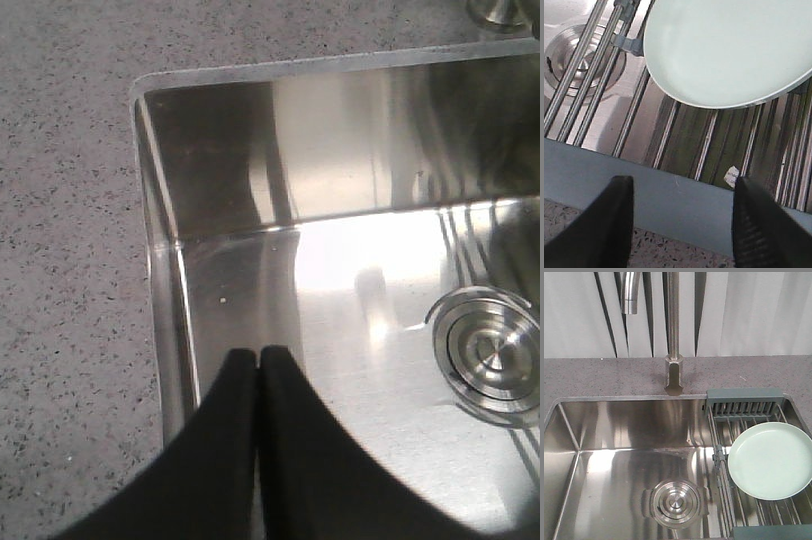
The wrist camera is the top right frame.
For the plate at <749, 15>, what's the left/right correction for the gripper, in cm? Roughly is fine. right by 6
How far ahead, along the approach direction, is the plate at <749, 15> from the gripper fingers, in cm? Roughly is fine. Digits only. 25
